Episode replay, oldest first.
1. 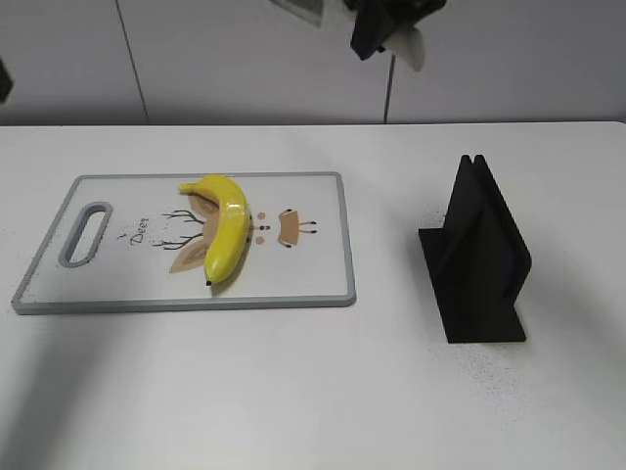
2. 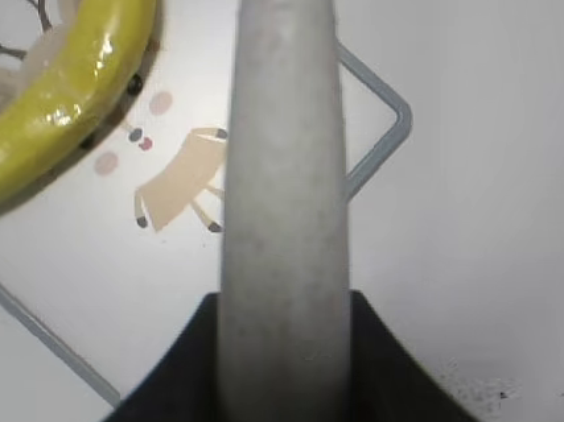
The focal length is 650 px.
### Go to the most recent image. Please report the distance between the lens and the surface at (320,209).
8.9 centimetres

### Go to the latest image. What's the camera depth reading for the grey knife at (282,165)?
8.8 centimetres

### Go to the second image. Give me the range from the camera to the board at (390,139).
34.6 centimetres

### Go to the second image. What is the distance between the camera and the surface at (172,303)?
35.1 centimetres

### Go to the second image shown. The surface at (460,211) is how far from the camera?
34.7 centimetres

